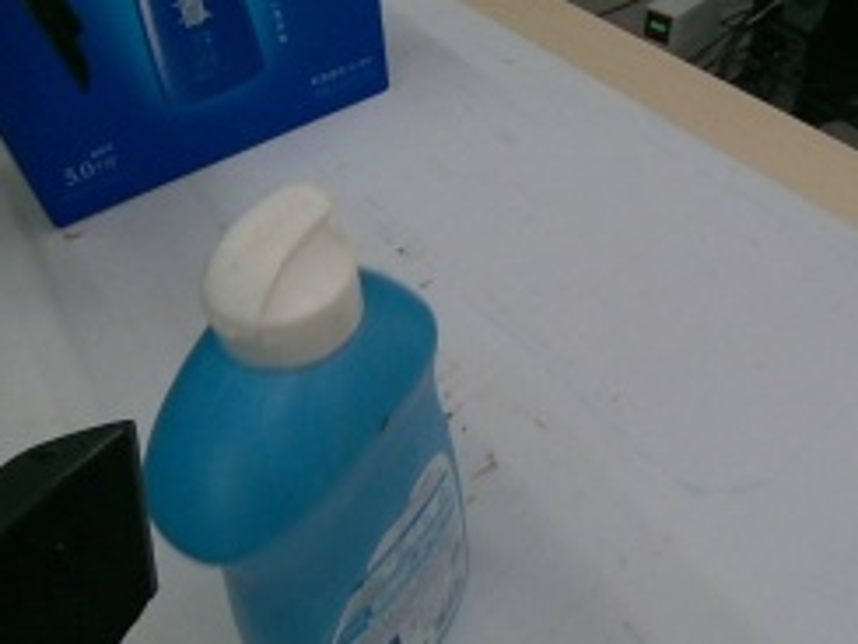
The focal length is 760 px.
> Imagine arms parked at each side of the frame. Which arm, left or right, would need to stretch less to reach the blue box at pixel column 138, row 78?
Left.
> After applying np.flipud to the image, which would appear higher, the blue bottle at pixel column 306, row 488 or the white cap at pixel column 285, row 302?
The blue bottle.
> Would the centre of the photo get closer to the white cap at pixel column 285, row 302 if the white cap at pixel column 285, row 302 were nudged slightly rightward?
Yes.
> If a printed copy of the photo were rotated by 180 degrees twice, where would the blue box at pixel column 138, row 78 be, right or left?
Left.
